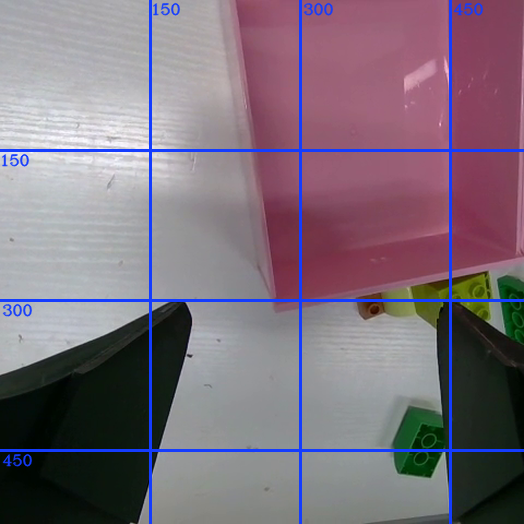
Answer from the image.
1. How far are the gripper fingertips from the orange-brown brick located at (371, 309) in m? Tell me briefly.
approx 0.166 metres
